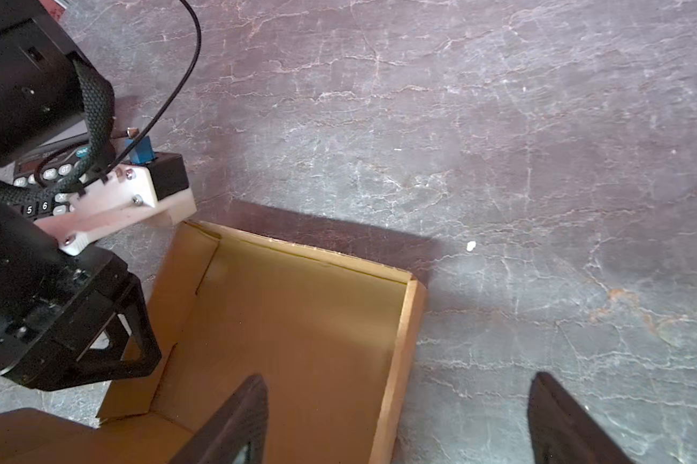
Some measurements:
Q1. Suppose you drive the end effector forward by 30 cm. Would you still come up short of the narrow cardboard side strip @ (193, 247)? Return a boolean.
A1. false

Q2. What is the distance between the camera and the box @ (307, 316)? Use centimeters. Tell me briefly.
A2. 27.9 cm.

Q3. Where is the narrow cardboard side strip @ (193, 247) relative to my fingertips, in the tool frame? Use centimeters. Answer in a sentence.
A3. It's 16.4 cm to the left, 8.9 cm down and 19.0 cm forward in the gripper's frame.

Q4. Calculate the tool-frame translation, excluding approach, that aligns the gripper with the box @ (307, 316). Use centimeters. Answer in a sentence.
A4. The sideways and vertical offset from the gripper's axis to the box @ (307, 316) is 6.3 cm to the left and 11.9 cm down.

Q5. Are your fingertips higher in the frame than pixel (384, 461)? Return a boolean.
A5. True.

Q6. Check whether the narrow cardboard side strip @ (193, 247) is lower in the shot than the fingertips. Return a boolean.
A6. False.

